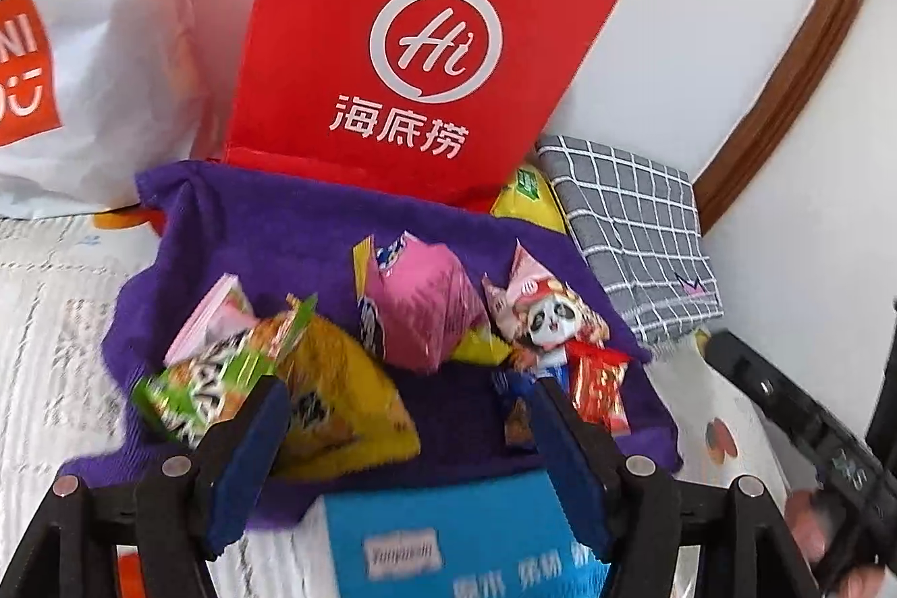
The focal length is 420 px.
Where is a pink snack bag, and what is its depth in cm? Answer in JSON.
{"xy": [416, 295], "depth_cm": 20.4}
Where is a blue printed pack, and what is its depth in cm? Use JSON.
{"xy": [461, 584], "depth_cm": 11.1}
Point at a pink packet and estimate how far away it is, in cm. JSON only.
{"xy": [225, 310], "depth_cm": 17.4}
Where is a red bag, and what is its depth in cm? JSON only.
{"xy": [428, 15], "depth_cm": 21.0}
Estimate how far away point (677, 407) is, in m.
0.321
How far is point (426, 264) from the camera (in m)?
0.213
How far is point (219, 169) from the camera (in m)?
0.248
